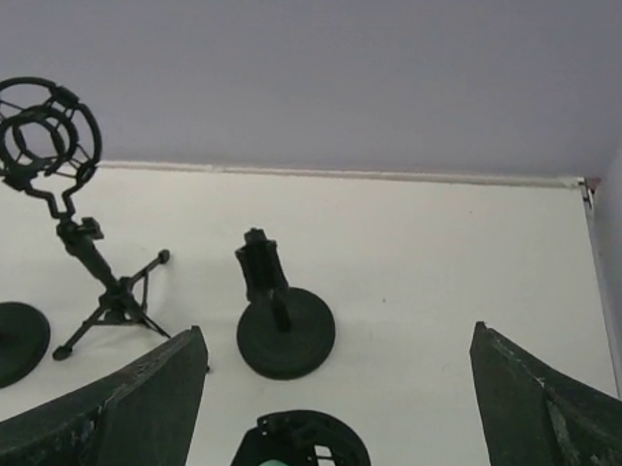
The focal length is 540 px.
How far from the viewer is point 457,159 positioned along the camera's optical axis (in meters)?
0.746

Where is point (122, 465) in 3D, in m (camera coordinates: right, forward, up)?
(-0.034, 0.097, -0.042)

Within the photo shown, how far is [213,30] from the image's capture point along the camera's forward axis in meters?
0.634

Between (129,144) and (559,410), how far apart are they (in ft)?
2.627

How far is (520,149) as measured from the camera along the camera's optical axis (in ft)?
2.349

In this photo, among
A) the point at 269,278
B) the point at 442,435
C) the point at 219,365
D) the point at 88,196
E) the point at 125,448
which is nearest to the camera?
the point at 125,448

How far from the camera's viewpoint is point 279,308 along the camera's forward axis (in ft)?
1.922

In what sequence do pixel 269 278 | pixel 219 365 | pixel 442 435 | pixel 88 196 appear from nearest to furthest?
pixel 269 278, pixel 442 435, pixel 219 365, pixel 88 196

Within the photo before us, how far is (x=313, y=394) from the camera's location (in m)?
0.590

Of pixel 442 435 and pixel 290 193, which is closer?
pixel 442 435

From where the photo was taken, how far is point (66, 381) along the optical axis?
2.062 ft

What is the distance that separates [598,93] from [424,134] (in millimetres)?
217

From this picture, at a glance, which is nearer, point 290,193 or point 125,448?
point 125,448

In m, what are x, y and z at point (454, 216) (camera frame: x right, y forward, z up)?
(0.194, 0.715, 0.022)

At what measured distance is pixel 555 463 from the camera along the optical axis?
82mm

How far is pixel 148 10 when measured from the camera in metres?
0.623

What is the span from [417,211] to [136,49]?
1.318 feet

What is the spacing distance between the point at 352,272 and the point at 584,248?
0.996 ft

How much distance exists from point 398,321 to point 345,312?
0.215 ft

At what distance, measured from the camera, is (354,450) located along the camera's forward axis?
334 mm

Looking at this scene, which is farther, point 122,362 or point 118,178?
point 118,178

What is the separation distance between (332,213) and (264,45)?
0.747 feet

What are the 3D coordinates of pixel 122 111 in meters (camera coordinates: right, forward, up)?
(-0.251, 0.756, 0.162)
